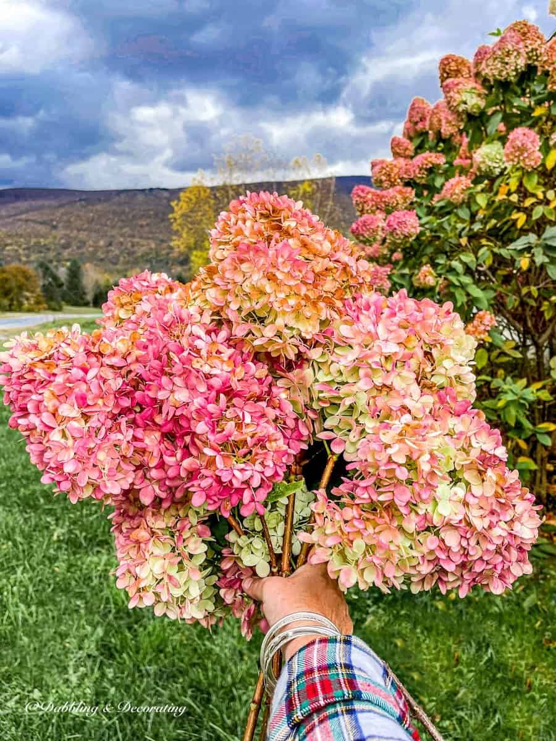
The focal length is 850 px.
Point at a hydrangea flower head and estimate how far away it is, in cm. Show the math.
Pixel: (277, 274)
Edge pixels: (212, 240), (341, 305)
Size in the image = sqrt((341 - 212)^2 + (305 - 240)^2) = 144 px
True size: about 12.5 cm
Depth = focal length * true size / size in the image = 850 * 12.5 / 144 = 73.8 cm
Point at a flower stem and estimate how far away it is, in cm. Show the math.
Pixel: (311, 519)
Edge pixels: (298, 567), (332, 452)
Size in the image = sqrt((332 - 298)^2 + (567 - 452)^2) = 120 px
True size: about 10.7 cm
Depth = focal length * true size / size in the image = 850 * 10.7 / 120 = 75.8 cm
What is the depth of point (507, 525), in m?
0.705
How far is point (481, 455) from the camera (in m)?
0.697
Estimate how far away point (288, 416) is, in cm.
71.7
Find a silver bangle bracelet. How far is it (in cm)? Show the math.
Pixel: (288, 635)
Edge pixels: (260, 662), (323, 615)
Size in the image = sqrt((323 - 260)^2 + (662 - 615)^2) = 79 px
True size: about 6.4 cm
Depth = focal length * true size / size in the image = 850 * 6.4 / 79 = 68.9 cm
